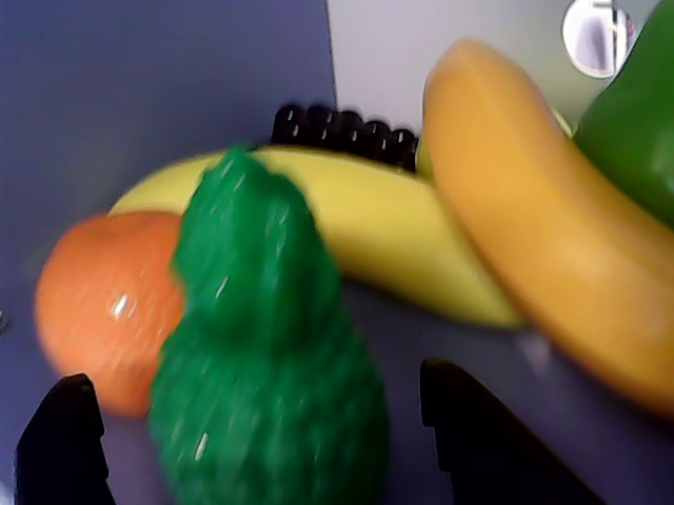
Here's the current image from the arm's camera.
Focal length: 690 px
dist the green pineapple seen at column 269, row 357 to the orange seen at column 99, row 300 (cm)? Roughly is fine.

7

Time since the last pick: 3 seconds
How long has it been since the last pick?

3 seconds

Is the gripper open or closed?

It's open

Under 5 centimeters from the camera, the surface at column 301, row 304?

No.

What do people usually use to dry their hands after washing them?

A towel

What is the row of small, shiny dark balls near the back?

Looks like a string of black beads

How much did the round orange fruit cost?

The photo can't show what the round orange fruit cost.

